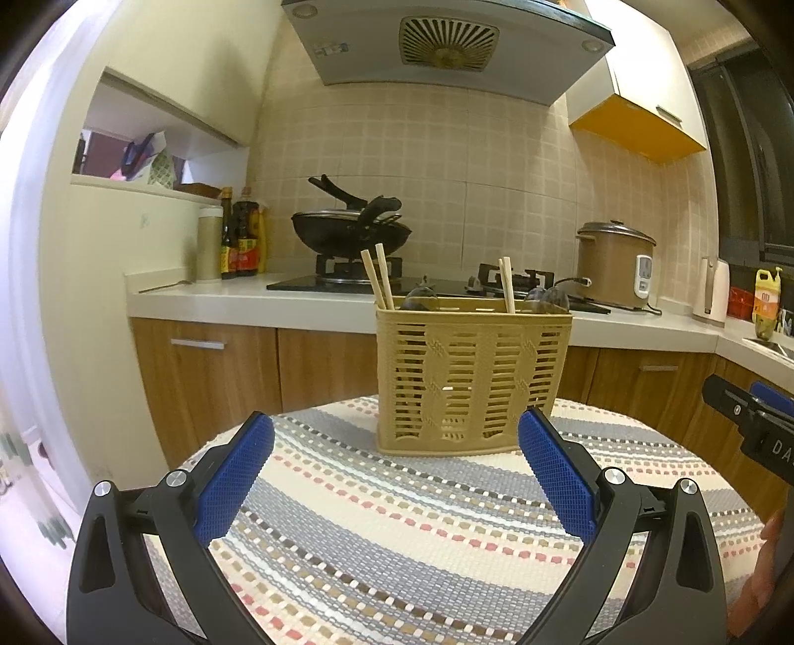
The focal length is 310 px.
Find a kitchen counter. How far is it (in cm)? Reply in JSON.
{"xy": [248, 298], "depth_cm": 46.9}
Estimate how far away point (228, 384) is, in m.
0.53
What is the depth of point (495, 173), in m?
0.95
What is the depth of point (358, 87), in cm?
87.7
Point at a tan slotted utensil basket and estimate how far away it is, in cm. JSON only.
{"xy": [472, 377], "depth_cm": 26.0}
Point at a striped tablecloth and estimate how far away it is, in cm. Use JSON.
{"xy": [422, 521], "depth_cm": 20.0}
